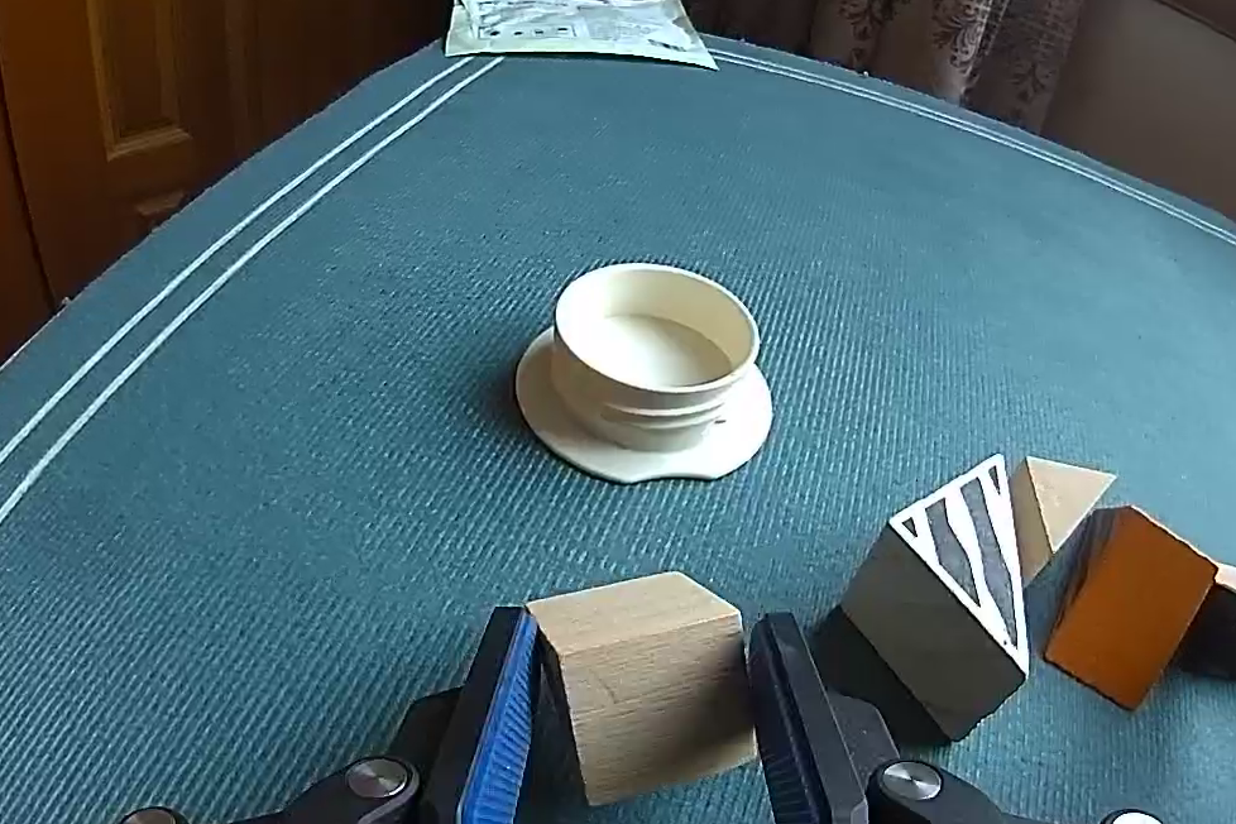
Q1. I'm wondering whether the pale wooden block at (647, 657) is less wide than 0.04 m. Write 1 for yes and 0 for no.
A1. 1

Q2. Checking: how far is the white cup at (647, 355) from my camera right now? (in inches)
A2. 7.3

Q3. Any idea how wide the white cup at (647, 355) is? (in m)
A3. 0.047

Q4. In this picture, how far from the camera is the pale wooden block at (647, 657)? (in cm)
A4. 11.1

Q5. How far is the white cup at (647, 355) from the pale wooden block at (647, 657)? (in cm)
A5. 9.0

